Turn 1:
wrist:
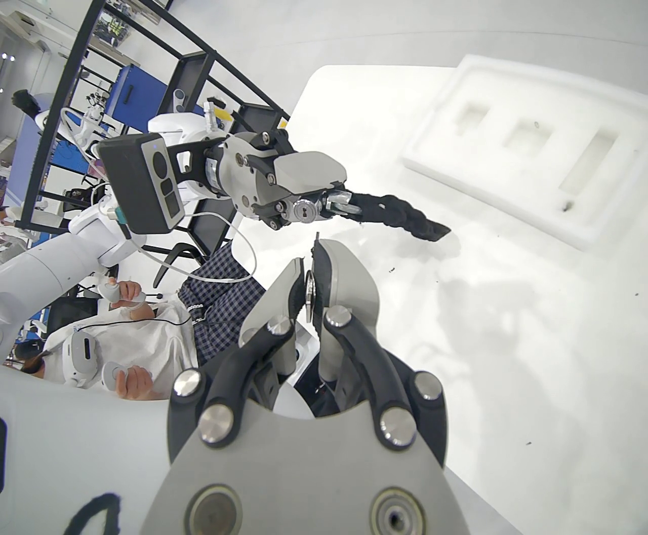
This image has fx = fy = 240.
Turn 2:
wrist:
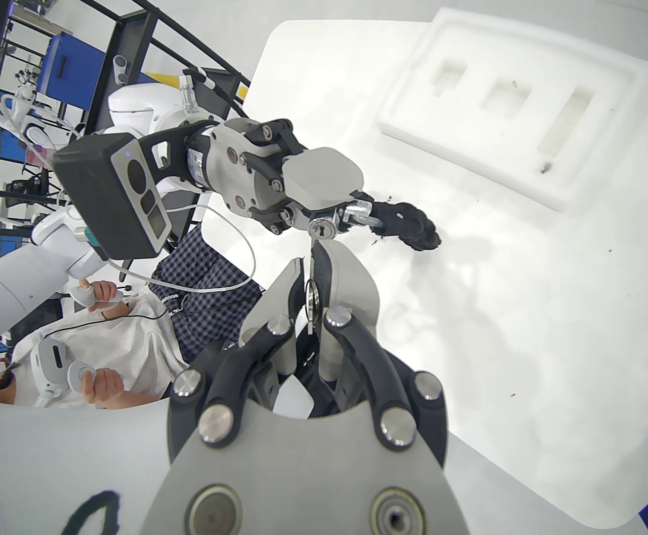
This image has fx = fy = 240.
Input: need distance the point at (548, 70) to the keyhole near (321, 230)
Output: About 417 mm.
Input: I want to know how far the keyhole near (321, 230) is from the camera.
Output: About 151 mm.
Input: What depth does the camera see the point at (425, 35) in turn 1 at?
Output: About 1089 mm.
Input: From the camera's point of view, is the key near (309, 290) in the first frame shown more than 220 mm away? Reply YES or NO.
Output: NO.
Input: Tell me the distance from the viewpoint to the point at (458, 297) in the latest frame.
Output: About 375 mm.
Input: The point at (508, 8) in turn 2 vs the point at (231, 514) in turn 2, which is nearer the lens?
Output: The point at (231, 514) in turn 2.
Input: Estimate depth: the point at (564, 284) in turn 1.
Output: About 307 mm.
